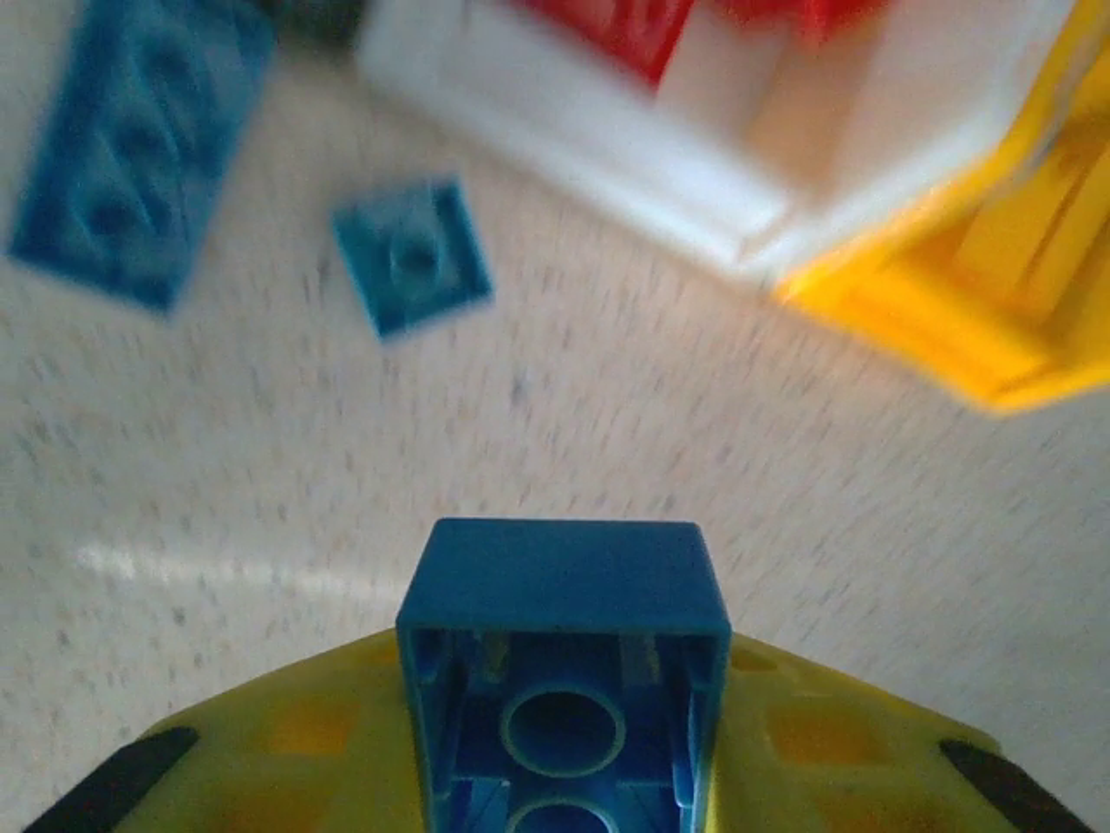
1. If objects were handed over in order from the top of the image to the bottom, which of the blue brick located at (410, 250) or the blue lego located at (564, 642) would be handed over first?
the blue brick
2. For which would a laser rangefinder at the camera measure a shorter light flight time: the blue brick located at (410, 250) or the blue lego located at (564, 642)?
the blue lego
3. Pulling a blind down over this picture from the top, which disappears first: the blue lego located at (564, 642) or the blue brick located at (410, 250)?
the blue brick
